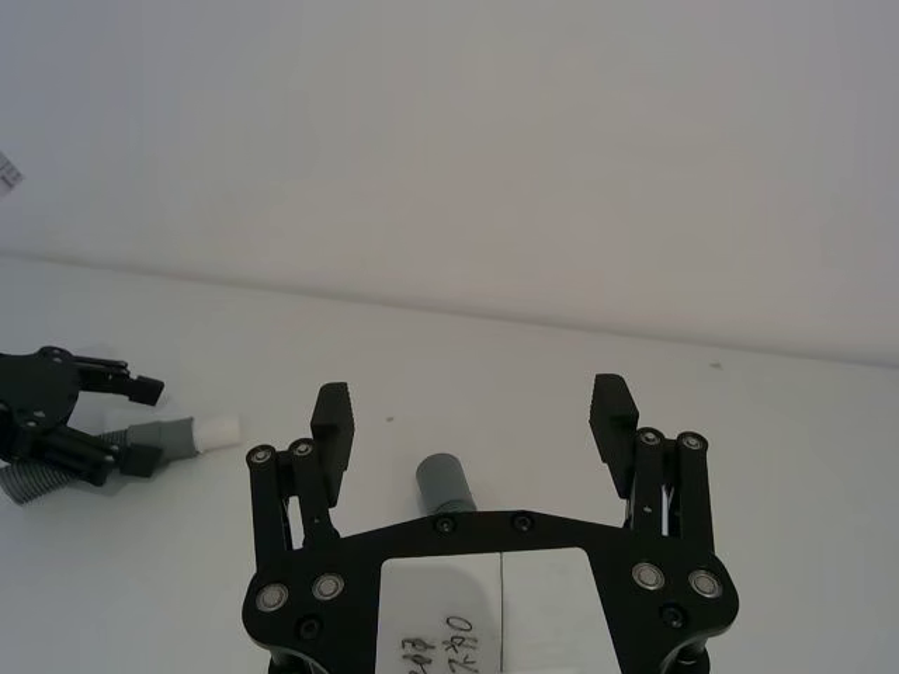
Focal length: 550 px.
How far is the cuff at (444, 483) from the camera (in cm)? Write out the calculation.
Physical size ≈ 2.7 cm
Opposite edges: (418, 486), (467, 481)
Size in pixels = √((467 - 418)² + (486 - 481)²) = 49 px
Depth = focal length · physical size / size in pixels = 550 · 2.7 / 49 = 30.3 cm
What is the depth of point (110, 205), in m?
0.50
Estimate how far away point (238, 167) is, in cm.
45.8
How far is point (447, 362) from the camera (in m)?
0.43
